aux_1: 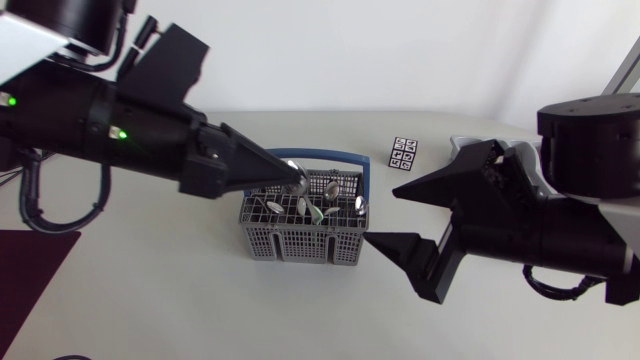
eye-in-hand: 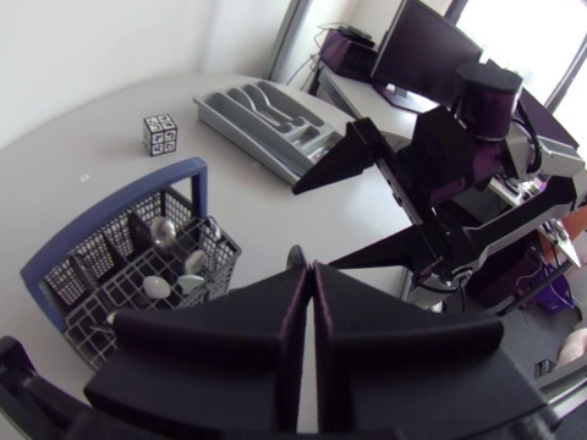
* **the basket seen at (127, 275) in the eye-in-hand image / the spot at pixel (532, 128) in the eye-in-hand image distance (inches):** 17.0
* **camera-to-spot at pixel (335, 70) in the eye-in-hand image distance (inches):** 49.1
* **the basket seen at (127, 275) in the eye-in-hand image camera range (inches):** 9.7
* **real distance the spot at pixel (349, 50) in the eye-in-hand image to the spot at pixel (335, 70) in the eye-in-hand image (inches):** 5.1
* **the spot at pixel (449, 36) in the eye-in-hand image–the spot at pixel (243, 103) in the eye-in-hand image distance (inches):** 44.3
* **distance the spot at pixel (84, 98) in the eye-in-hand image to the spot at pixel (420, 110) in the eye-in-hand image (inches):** 61.0
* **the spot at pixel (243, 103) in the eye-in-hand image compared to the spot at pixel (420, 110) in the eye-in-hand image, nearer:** spot at pixel (243, 103) in the eye-in-hand image
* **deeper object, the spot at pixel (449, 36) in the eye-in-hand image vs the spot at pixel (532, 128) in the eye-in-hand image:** spot at pixel (449, 36) in the eye-in-hand image
